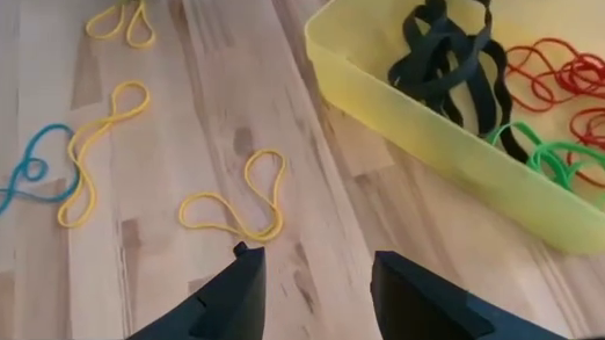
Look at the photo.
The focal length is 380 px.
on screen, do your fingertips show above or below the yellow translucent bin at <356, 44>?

The fingertips appear below the yellow translucent bin at <356, 44> in the photo.

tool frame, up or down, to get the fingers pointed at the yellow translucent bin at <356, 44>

The gripper should go up.

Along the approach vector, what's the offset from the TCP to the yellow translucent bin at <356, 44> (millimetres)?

278 millimetres in the pointing direction.

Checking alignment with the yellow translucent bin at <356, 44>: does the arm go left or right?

Right, judging by the image.

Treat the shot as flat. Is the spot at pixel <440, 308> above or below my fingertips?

The spot at pixel <440, 308> appears below the fingertips in the shot.

